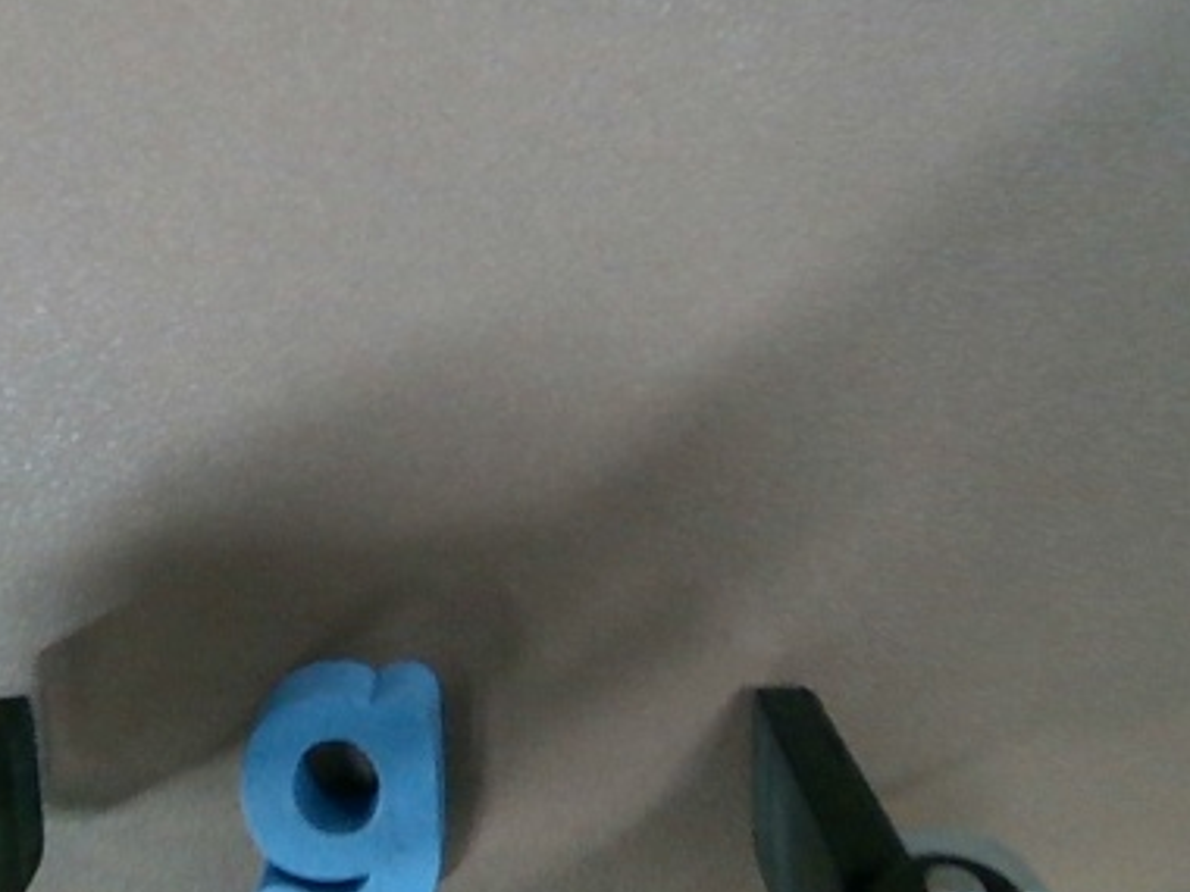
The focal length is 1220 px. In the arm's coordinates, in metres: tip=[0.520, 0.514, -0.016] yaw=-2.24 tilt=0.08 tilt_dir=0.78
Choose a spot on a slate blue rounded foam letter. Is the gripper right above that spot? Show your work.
Slate blue rounded foam letter: at (355, 856)
Where the gripper would land: (396, 708)
Offset right in the picture ≈ -0.002 m
Offset up in the picture ≈ -0.008 m
Picture right, in the arm's axes = (cos(yaw), sin(yaw)) = (cos(-2.24), sin(-2.24)) = (-0.620, -0.784)
Picture up, in the arm's axes = (-sin(yaw), cos(yaw)) = (0.784, -0.620)
Move = offset right * picture right + offset up * picture up = -0.002 * (-0.620, -0.784) + (-0.008) * (0.784, -0.620) = (-0.005, 0.007) m
New position = tip + move = (0.520, 0.514) + (-0.005, 0.007) = (0.515, 0.521) m
Distance to move = sqrt((-0.005)^2 + 0.007^2) = 0.009 m
Lined up (within 0.02 m)? 0.009 < 0.02, so yes
